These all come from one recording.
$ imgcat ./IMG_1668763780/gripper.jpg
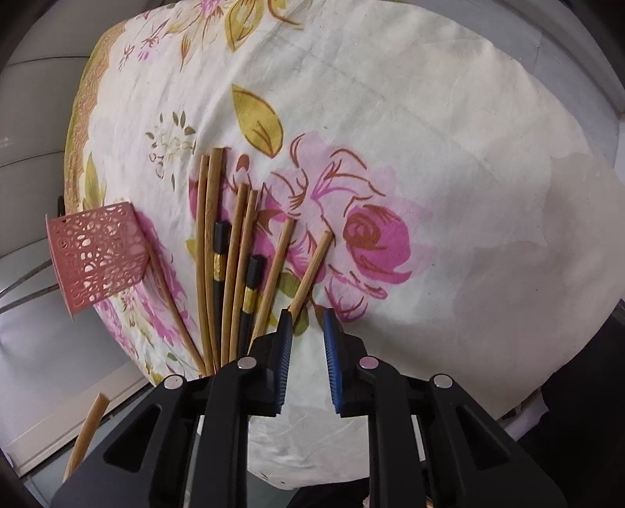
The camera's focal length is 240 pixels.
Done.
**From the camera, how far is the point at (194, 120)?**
~0.131 m

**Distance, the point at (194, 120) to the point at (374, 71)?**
~0.118 m

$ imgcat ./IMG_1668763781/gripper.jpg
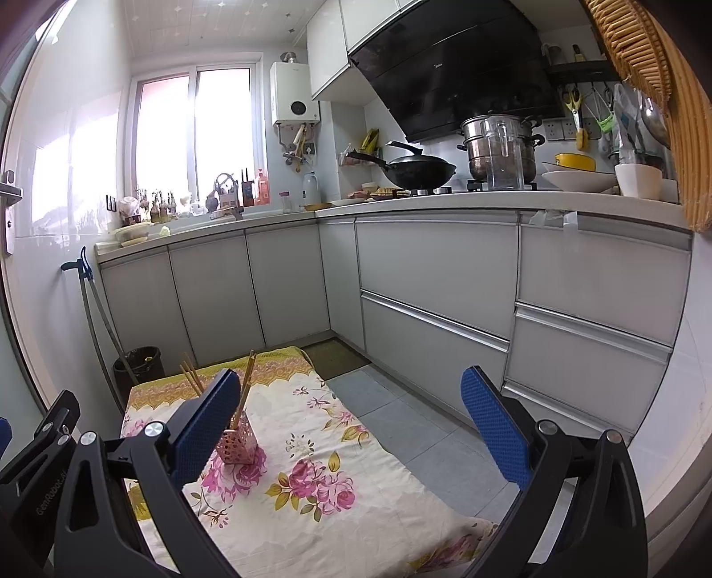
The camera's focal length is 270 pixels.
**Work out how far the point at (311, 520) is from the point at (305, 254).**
~1.280 m

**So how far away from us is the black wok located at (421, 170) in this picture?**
~1.021 m

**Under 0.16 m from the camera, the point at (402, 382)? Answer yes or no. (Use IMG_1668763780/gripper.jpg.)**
yes

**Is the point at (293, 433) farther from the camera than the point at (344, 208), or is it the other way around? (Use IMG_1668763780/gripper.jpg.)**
the point at (293, 433)

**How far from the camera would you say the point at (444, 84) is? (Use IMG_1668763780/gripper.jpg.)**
~0.070 m

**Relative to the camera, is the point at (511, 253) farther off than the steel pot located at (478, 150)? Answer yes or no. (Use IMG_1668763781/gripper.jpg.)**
no

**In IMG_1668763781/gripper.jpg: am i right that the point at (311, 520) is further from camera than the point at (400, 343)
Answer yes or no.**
no

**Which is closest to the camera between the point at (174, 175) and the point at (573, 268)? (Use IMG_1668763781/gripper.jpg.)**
the point at (573, 268)

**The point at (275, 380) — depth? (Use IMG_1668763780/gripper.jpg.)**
~0.075 m

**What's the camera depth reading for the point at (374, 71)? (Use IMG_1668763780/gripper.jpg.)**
~0.081 m

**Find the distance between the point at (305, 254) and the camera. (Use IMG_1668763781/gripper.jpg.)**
~1.452 m

